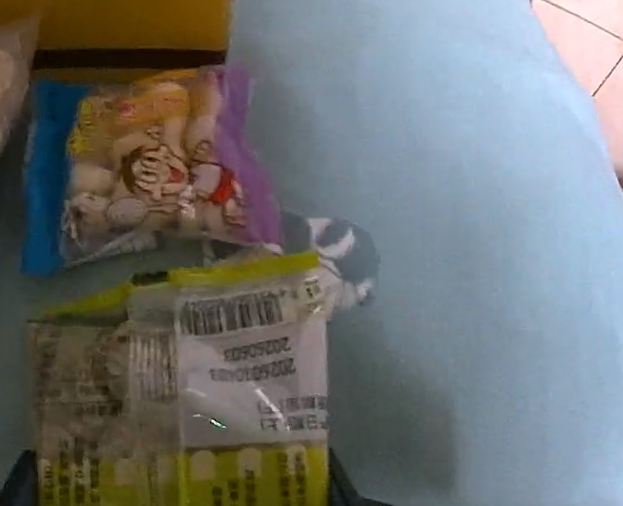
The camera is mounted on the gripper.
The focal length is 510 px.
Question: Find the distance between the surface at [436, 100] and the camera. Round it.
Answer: 19 centimeters.

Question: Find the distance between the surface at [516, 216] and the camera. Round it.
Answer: 17 centimeters.

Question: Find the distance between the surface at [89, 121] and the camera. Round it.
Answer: 14 centimeters.

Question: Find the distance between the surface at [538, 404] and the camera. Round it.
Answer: 14 centimeters.

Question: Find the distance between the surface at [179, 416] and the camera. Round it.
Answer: 10 centimeters.

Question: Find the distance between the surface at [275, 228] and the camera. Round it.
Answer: 14 centimeters.

